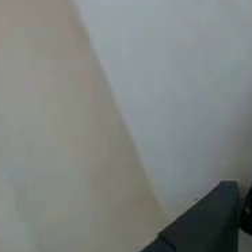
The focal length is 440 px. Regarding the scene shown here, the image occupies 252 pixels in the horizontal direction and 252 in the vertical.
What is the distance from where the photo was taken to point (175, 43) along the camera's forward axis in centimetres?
10.5

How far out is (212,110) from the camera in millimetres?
102

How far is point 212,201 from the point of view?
88 millimetres

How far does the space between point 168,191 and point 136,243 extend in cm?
1.4

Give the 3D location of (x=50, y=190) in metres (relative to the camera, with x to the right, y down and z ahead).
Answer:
(-0.017, 0.015, 0.113)

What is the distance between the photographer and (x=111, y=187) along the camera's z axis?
10.8cm

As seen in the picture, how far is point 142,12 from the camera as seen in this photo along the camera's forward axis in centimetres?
10.8

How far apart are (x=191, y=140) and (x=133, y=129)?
1.4 centimetres

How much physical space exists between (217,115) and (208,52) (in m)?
0.015

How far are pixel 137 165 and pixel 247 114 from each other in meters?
0.029

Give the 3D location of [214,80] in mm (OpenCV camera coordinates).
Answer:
(21, -11, 102)

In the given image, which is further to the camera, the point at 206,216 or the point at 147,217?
the point at 147,217

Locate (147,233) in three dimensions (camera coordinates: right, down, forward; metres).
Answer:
(0.005, 0.025, 0.105)

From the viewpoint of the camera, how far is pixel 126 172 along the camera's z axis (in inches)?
4.22

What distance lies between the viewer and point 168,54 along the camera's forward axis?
0.347 ft

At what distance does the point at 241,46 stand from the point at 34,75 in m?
0.051

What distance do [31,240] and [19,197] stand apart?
0.011m

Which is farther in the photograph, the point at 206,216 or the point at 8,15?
the point at 8,15

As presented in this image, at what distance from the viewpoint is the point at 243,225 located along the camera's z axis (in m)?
0.094

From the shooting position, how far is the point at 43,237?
0.113 m
